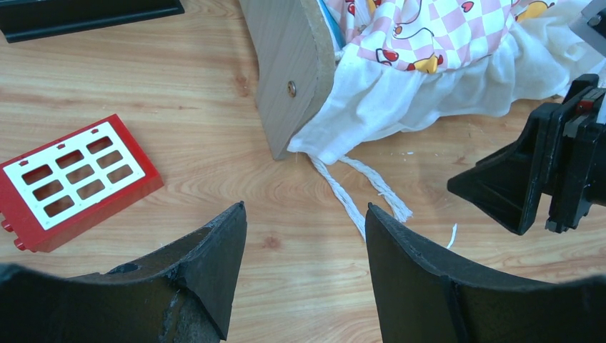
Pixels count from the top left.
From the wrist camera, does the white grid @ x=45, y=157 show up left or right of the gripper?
Left.
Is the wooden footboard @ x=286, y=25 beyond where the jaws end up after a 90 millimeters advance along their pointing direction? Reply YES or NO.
YES
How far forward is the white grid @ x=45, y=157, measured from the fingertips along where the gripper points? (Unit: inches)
Roughly 2.7 inches ahead of the tips.
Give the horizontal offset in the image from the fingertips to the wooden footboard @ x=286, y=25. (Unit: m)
Estimate: 0.014 meters to the left.
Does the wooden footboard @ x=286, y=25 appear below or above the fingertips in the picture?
In the picture, the wooden footboard @ x=286, y=25 is above the fingertips.
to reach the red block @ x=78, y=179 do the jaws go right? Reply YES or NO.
NO
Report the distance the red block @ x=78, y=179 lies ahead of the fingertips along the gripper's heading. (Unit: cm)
The red block @ x=78, y=179 is 5.8 centimeters ahead.
